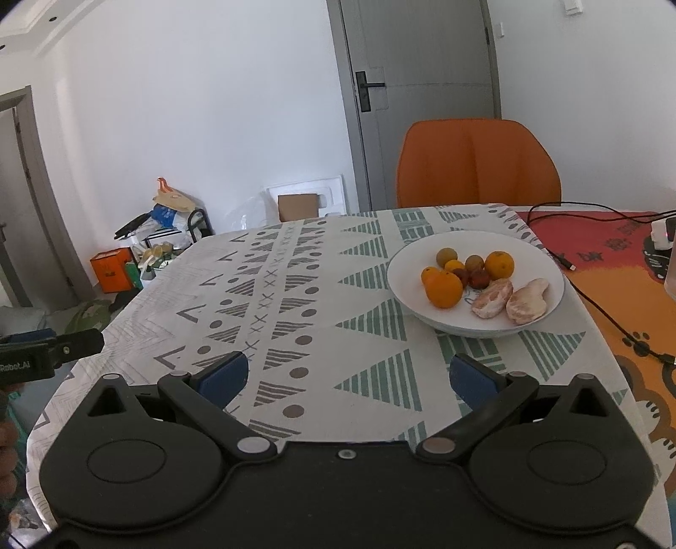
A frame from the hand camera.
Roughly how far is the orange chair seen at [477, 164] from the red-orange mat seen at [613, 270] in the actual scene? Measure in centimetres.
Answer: About 53.9 centimetres
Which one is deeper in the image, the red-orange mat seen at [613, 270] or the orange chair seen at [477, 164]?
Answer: The orange chair
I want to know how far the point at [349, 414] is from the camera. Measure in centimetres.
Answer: About 24.5 centimetres
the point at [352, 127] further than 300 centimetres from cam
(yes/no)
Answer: No
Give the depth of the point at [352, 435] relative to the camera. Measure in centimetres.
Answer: About 22.7 centimetres
